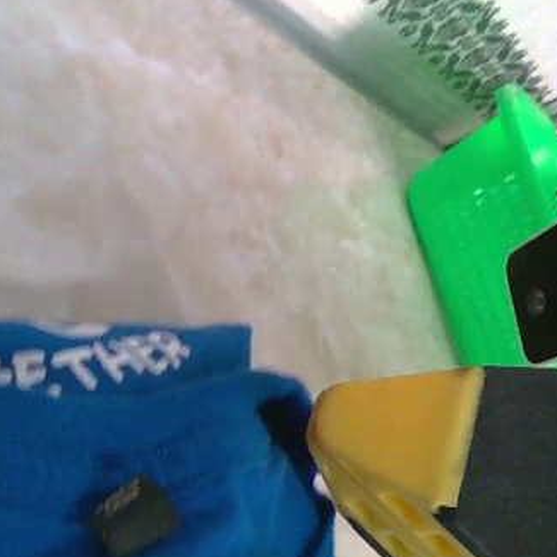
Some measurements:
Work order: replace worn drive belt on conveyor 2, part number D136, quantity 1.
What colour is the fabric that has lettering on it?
The fabric is blue.
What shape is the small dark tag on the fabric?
The tag is roughly rectangular.
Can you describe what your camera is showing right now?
I see blue fabric with white lettering and a small dark tag lying on a pale mottled surface, with a bright green plastic container to the right and a yellow and black gripper part in the foreground.
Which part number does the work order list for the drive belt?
D136
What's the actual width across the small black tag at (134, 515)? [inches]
about 0.6 inches
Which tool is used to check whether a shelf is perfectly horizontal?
A spirit level
